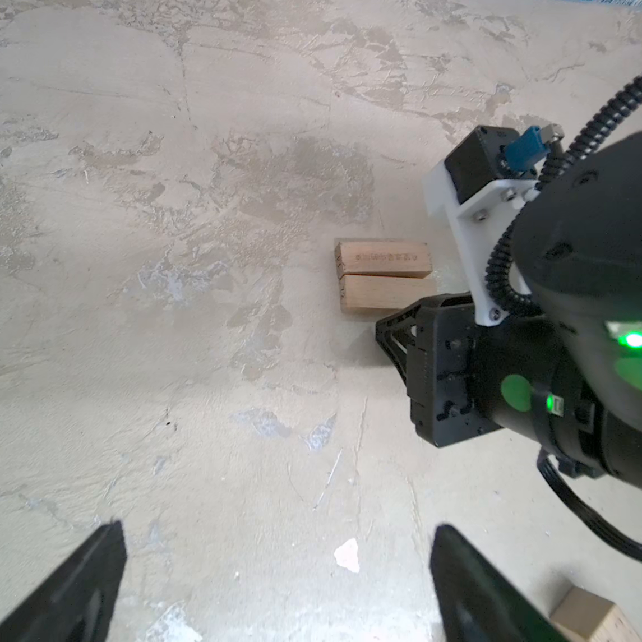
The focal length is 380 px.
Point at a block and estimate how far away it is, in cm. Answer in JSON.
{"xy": [364, 257], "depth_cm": 29.8}
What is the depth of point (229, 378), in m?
0.269
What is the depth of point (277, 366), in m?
0.276
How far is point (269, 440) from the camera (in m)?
0.260
